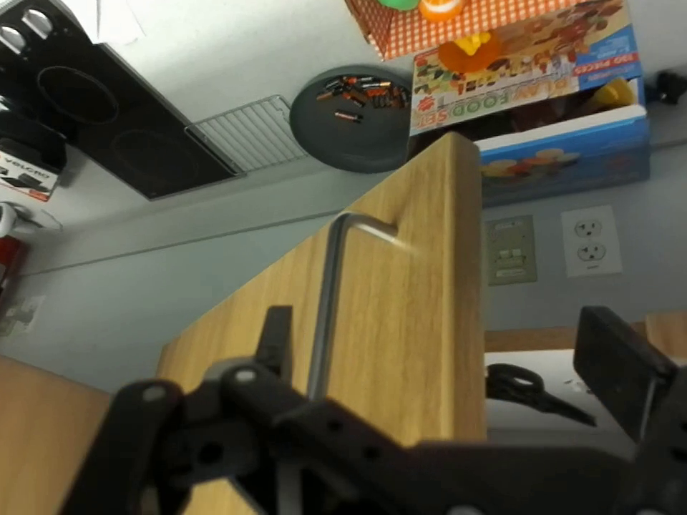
camera range to the surface at (366, 224):
23.9 cm.
camera range to the surface at (599, 383):
14.7 cm.
camera range to the surface at (321, 114):
96.2 cm.
camera range to the surface at (40, 65):
96.2 cm.
camera range to the surface at (101, 401):
55.3 cm.
camera range to the surface at (148, 162):
122.0 cm.
distance camera to the surface at (275, 383):
11.3 cm.
the surface at (599, 383) / the surface at (321, 114) distance:
87.5 cm.
